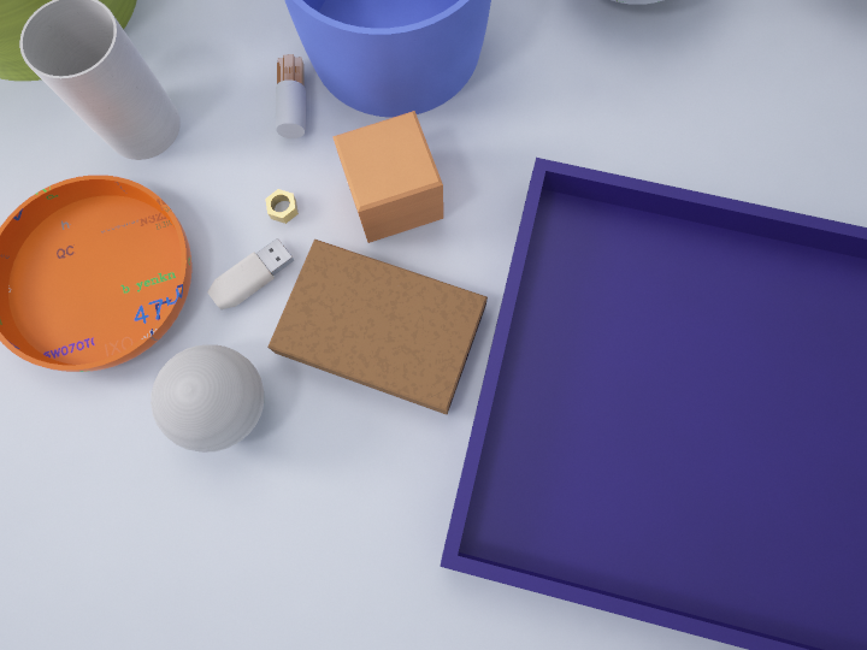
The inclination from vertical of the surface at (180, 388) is 81°.
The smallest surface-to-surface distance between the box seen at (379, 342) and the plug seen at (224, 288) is 9 mm.
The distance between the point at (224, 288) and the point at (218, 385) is 60 mm.
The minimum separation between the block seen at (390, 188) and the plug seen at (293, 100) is 28 mm.
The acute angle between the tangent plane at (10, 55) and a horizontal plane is 84°.
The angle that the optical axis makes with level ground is 75°.
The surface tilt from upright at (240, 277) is 90°.
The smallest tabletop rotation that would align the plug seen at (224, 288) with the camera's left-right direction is 38°.
